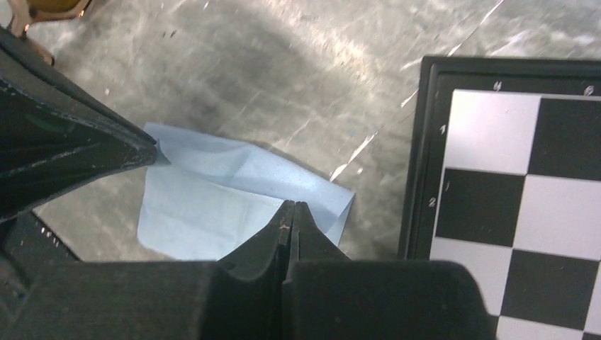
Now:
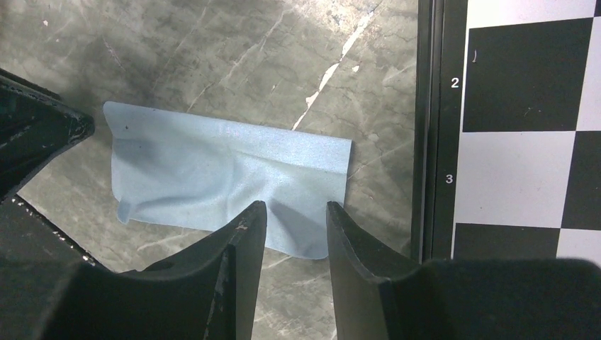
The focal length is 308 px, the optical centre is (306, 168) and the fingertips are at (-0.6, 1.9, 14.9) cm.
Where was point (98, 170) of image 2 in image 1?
[128, 215]
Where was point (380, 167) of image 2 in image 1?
[370, 249]
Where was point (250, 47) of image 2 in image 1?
[278, 140]
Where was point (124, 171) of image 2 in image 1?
[154, 208]
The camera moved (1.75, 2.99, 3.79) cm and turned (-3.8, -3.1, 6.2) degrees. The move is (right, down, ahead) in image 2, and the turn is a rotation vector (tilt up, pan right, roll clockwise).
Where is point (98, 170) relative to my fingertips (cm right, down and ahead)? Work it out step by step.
Match in image 1: (128, 215)
Lens distortion: small
With the camera's turn undone = (128, 215) rotated by (3.8, 3.1, -6.2) degrees = (156, 211)
Shift in x = 156 - 98 = 58 px
Pixels from centre = 156 - 306 = -150 px
Depth = (focal length * move right - pixels from centre * move ahead) / shift = (308 * 1.75 - (-150) * 3.79) / 58 = (539 - (-568.5)) / 58 = 1107.5 / 58 = 19.1 cm
Right of the camera = (x - centre x) * depth / focal length = (98 - 306) * 19.1 / 308 = -12.9 cm
Down from the camera = (y - centre y) * depth / focal length = (170 - 168) * 19.1 / 308 = 0.1 cm
Offset = (right, down, depth) - fingertips = (-12.9, 0.1, 19.1) - (-0.6, 1.9, 14.9) = (-12.3, -1.8, 4.2) cm
Between the fingers? no
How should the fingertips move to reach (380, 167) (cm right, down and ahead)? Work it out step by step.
Match in image 1: (370, 249)
Lens distortion: small
With the camera's turn undone = (370, 249) rotated by (3.8, 3.1, -6.2) degrees = (394, 220)
Shift in y = 220 - 167 = 53 px
Pixels from centre = 220 - 168 = 52 px
Depth = (focal length * move down - pixels from centre * move ahead) / shift = (308 * 2.99 - 52 * 3.79) / 53 = (920.92 - 197.08) / 53 = 723.84 / 53 = 13.7 cm
Right of the camera = (x - centre x) * depth / focal length = (380 - 306) * 13.7 / 308 = 3.3 cm
Down from the camera = (y - centre y) * depth / focal length = (167 - 168) * 13.7 / 308 = 0.0 cm
Offset = (right, down, depth) - fingertips = (3.3, 0.0, 13.7) - (-0.6, 1.9, 14.9) = (3.9, -1.9, -1.2) cm
Between the fingers? no
